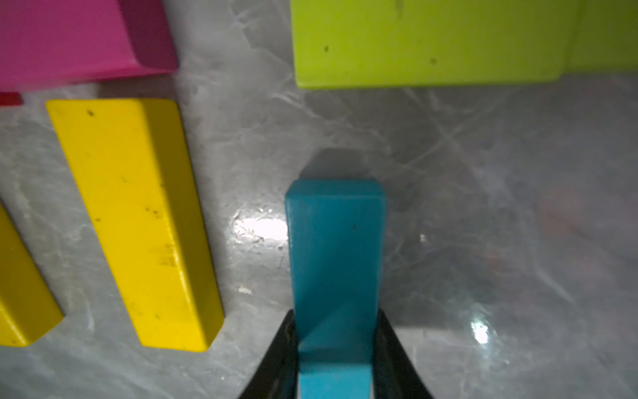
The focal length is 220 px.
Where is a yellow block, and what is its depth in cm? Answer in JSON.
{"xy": [123, 143], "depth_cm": 6.6}
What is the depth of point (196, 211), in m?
0.08
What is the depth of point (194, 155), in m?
0.08
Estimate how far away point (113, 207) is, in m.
0.07
